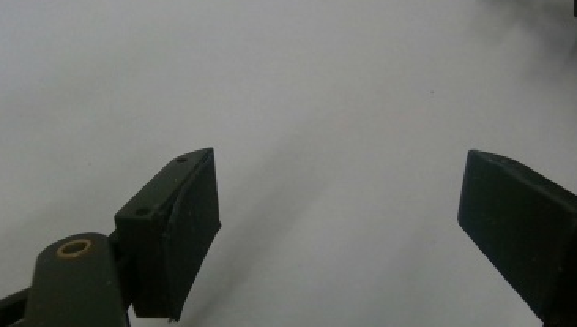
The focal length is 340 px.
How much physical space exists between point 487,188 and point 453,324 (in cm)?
9.8

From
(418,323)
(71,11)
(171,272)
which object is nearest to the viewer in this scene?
(171,272)

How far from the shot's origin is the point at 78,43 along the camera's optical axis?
0.17m

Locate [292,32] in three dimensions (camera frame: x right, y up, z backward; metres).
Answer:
(0.003, 0.078, -0.205)

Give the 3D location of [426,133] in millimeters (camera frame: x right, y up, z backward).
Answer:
(82, 18, -199)

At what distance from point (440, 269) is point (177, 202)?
0.14 metres

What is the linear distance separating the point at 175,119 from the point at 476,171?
129 millimetres

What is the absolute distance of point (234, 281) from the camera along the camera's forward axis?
142 mm

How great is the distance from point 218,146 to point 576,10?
241 mm

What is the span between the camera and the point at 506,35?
0.861ft

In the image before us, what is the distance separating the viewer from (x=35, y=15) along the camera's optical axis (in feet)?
0.56

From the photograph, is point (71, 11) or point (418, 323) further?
point (71, 11)

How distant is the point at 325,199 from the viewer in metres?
0.17

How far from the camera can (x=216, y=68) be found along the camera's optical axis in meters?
0.18

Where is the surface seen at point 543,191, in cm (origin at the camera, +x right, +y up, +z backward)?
(5.6, -0.6, -7.2)

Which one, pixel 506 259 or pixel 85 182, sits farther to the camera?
pixel 85 182

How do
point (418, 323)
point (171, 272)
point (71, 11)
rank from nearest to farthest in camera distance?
point (171, 272) → point (418, 323) → point (71, 11)

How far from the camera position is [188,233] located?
80 millimetres

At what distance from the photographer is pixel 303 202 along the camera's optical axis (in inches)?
6.41

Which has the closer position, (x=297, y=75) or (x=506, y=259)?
(x=506, y=259)

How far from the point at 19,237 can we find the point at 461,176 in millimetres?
210

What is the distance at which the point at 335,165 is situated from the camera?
175mm

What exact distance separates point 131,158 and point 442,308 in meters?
0.16
